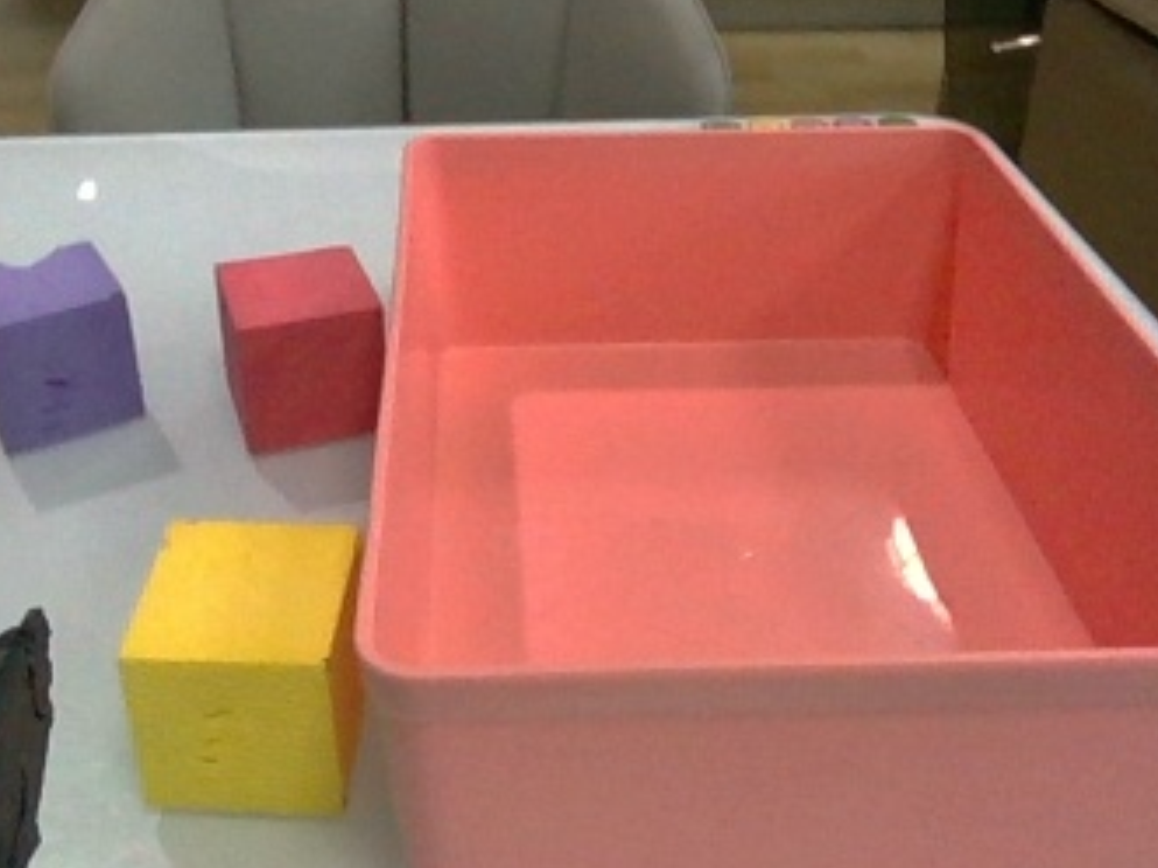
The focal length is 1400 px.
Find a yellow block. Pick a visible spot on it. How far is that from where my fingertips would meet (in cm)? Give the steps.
Where the fingertips would meet: pixel (565, 645), depth ≈ 10.0 cm
Yellow block: pixel (239, 680), depth ≈ 38.4 cm
Ahead = object depth - fingertip depth = 38.4 - 10.0 = 28.4 cm
Right of the fingertips ≈ -6.8 cm
Down from the fingertips ≈ 7.4 cm
Straight-line distance = √(ahead² + right² + down²) = √(28.4² + (-6.8)² + 7.4²) = 30.1 cm
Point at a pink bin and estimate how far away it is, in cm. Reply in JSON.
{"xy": [816, 533], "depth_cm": 52.7}
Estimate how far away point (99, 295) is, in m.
0.57
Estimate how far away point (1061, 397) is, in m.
0.50
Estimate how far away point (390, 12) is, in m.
1.06
